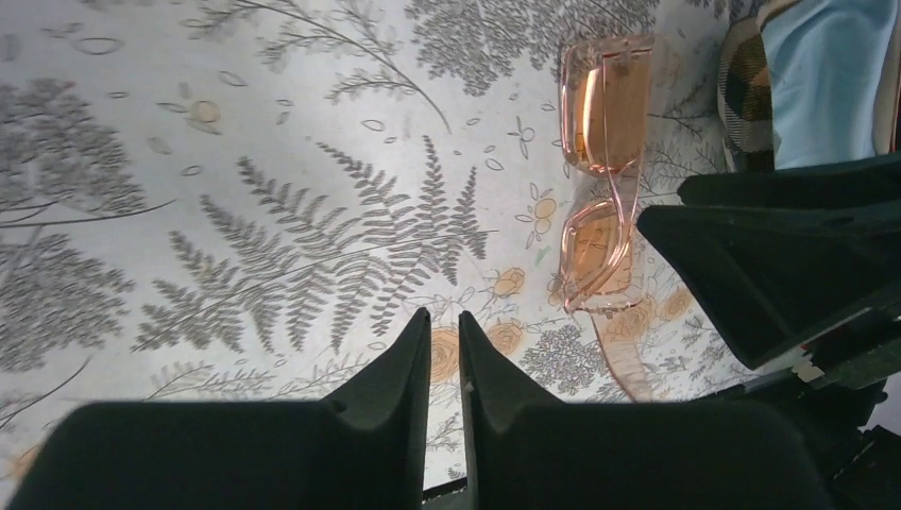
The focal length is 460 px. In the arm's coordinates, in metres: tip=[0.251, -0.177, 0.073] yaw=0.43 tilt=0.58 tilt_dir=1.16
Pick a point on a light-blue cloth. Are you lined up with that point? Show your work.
Light-blue cloth: pixel (827, 37)
Going straight down, the gripper lands at: (380, 235)
Gap right in the picture ≈ 0.231 m
Gap up in the picture ≈ 0.078 m
Picture right, in the arm's axes = (cos(yaw), sin(yaw)) = (cos(0.43), sin(0.43)) = (0.909, 0.417)
Picture up, in the arm's axes = (-sin(yaw), cos(yaw)) = (-0.417, 0.909)
Move = gap right × picture right + gap up × picture up = 0.231 × (0.909, 0.417) + 0.078 × (-0.417, 0.909) = (0.177, 0.167) m
New position = tip + move = (0.251, -0.177) + (0.177, 0.167) = (0.428, -0.010) m
Distance to move = √(0.177² + 0.167²) = 0.243 m
Lined up (within 0.02 m)? 0.243 ≥ 0.02, so no
